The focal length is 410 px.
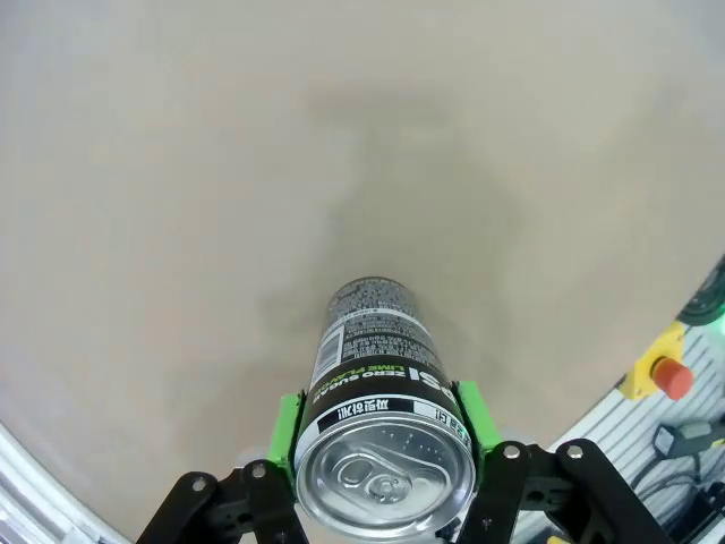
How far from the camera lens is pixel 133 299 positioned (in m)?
0.240

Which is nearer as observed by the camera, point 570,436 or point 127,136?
point 127,136

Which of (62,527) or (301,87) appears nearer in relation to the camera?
(301,87)

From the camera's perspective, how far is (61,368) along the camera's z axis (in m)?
0.252

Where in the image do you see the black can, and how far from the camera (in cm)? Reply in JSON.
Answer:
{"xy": [372, 340], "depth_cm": 14.7}

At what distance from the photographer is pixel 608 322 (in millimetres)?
261

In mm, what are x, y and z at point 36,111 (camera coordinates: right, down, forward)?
(-235, -128, 198)

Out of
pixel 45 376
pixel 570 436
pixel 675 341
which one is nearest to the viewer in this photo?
pixel 45 376

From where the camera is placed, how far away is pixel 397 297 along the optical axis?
0.202m

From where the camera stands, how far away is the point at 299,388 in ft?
0.862

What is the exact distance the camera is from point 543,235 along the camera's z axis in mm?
242

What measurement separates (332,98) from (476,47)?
3.64 inches

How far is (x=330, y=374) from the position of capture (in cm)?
13.3

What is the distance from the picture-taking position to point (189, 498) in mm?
94

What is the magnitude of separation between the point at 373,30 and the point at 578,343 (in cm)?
24.6

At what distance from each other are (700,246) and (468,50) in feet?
0.765

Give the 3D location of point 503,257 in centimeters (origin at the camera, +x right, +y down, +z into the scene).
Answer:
(8.3, -2.2, 24.5)

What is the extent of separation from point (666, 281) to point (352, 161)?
0.246 m
